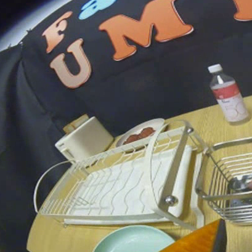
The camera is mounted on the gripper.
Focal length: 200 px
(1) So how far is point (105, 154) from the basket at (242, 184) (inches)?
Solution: About 15.2in.
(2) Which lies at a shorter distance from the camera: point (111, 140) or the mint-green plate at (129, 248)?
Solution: The mint-green plate at (129, 248) sits closer.
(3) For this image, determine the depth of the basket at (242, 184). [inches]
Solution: 8.6in, roughly.
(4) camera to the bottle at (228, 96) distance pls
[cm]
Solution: 40.2cm, roughly.
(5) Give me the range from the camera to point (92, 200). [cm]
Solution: Maybe 48.6cm.
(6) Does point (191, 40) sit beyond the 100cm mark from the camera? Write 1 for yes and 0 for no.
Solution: 0
